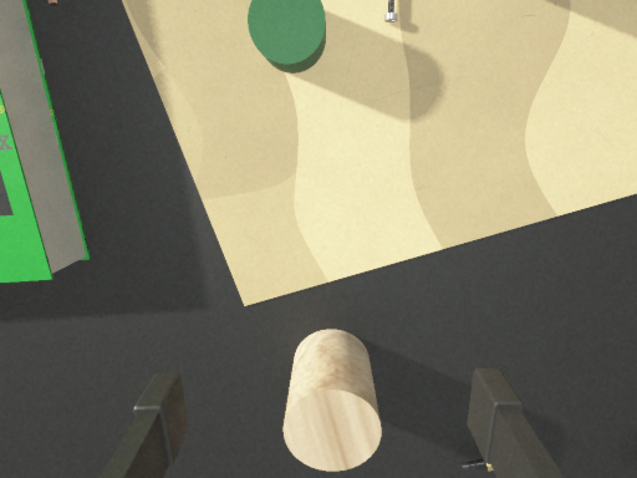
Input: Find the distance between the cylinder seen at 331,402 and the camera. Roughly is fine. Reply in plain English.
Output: Measured from the camera, the cylinder seen at 331,402 is 17 centimetres away.
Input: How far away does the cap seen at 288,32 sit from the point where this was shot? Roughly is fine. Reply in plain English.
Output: Along the camera's viewing axis, the cap seen at 288,32 is 15 centimetres out.
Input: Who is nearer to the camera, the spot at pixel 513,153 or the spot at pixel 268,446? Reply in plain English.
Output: Out of the spot at pixel 513,153 and the spot at pixel 268,446, closest to the camera is the spot at pixel 513,153.
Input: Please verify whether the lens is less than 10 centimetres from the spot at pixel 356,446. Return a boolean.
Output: False
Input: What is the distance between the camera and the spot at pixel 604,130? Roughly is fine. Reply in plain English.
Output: Relative to the camera, the spot at pixel 604,130 sits at a depth of 18 centimetres.
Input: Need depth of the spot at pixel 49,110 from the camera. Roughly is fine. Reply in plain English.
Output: In this image, the depth of the spot at pixel 49,110 is roughly 19 centimetres.
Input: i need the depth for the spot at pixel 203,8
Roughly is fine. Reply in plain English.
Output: The depth of the spot at pixel 203,8 is 17 centimetres.
